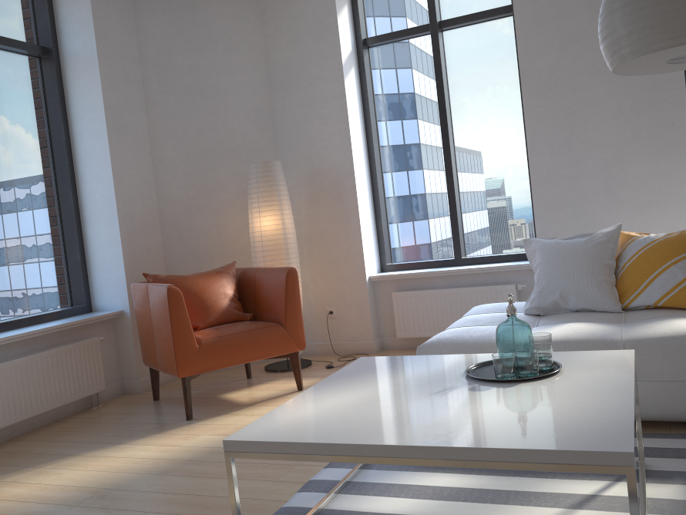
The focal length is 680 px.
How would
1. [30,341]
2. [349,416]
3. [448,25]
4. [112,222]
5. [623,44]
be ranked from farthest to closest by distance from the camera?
[448,25] > [112,222] > [30,341] > [623,44] > [349,416]

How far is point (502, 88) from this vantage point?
5237 millimetres

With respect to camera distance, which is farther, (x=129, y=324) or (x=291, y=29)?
(x=291, y=29)

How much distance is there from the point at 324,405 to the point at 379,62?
3.98 m

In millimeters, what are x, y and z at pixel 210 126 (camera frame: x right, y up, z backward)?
(-1037, 1025, -5316)

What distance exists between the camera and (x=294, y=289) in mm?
4325

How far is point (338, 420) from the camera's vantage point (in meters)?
2.03

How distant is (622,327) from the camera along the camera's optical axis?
122 inches

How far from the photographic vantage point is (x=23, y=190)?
4.61 metres

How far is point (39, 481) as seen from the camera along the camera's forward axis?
3.15 meters

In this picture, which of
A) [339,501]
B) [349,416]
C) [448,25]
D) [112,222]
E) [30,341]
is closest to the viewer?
[349,416]

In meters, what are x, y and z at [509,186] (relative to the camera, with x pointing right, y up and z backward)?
(1.28, 0.54, -5.29)

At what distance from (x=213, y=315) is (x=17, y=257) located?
1420 mm

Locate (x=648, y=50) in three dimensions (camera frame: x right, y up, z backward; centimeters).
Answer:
(99, 67, -224)

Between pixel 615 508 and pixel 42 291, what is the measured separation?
153 inches

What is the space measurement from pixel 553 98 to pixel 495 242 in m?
1.22

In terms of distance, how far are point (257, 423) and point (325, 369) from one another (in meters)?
2.85

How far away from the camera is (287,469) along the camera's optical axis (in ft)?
9.70

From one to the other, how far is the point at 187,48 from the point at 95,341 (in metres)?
2.33

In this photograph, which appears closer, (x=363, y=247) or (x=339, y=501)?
(x=339, y=501)

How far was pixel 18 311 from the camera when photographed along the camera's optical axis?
4.49 metres

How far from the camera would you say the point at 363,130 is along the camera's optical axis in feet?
18.1

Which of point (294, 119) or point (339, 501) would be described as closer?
point (339, 501)
